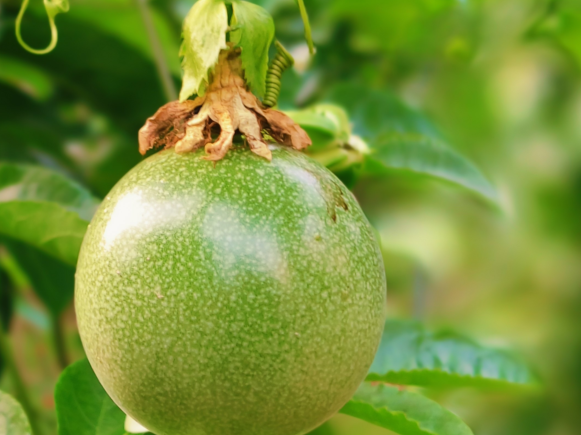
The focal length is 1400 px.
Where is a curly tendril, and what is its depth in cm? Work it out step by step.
Position in the image: (275, 74)
Endpoints: (267, 107), (283, 46)
Size in pixels = √((283 - 267)² + (107 - 46)²) = 63 px
Real size ≈ 1.4 cm
Distance from the camera = focal length × real size / size in pixels = 1400 × 1.4 / 63 = 31.1 cm
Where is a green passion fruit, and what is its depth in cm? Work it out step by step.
Position in the image: (230, 297)
Endpoints: (75, 284), (383, 309)
Size in pixels = √((383 - 75)² + (309 - 284)²) = 309 px
Real size ≈ 6.0 cm
Distance from the camera = focal length × real size / size in pixels = 1400 × 6.0 / 309 = 27.2 cm
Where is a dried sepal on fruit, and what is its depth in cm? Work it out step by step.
Position in the image: (221, 119)
Endpoints: (145, 121), (302, 128)
Size in pixels = √((302 - 145)² + (128 - 121)²) = 157 px
Real size ≈ 3.3 cm
Distance from the camera = focal length × real size / size in pixels = 1400 × 3.3 / 157 = 29.4 cm
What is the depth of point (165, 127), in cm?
29.5
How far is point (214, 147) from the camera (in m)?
0.280
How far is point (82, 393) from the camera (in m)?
0.337
